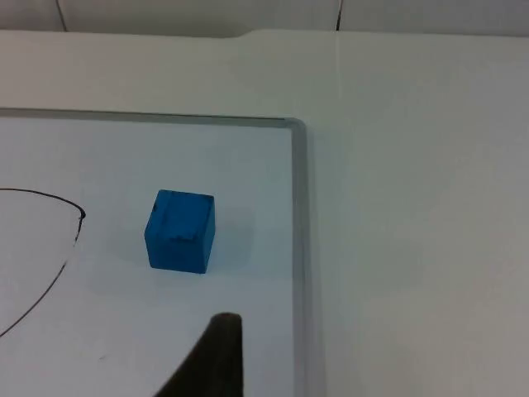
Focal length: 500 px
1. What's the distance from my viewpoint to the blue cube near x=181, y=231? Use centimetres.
about 41.2 centimetres
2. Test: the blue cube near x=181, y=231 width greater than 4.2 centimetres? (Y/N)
Y
